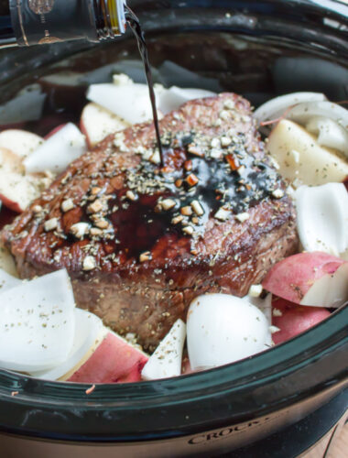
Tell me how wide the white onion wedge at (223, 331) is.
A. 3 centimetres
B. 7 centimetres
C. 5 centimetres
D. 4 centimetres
C
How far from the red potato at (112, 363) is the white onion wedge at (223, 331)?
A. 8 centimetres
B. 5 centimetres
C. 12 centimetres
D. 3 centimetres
A
